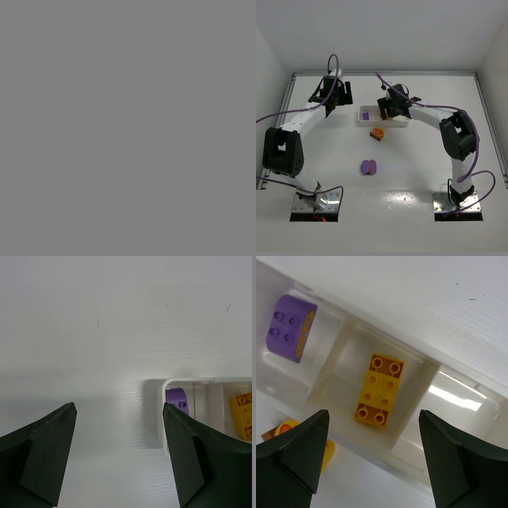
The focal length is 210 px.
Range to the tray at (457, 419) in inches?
8.1 inches

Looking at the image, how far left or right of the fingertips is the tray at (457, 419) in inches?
right by 3.3 inches

